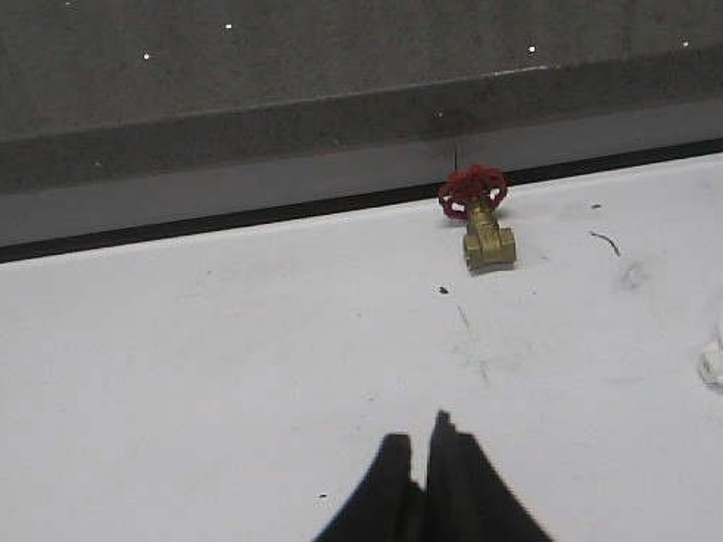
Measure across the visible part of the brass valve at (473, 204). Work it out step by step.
Actual span ~ 7.1 cm
Opposite edges: (468, 169), (484, 265)
Span in pixels = sqrt((484 - 468)**2 + (265 - 169)**2) = 97 px
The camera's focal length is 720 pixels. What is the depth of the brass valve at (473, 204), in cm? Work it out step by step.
Distance = focal length * actual span / span in pixels = 720 * 7.1 / 97 = 52.7 cm
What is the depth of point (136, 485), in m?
0.391
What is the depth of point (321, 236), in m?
0.547
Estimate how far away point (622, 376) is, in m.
0.424
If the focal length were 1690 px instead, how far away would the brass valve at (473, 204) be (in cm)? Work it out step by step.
Distance = focal length * actual span / span in pixels = 1690 * 7.1 / 97 = 123.7 cm
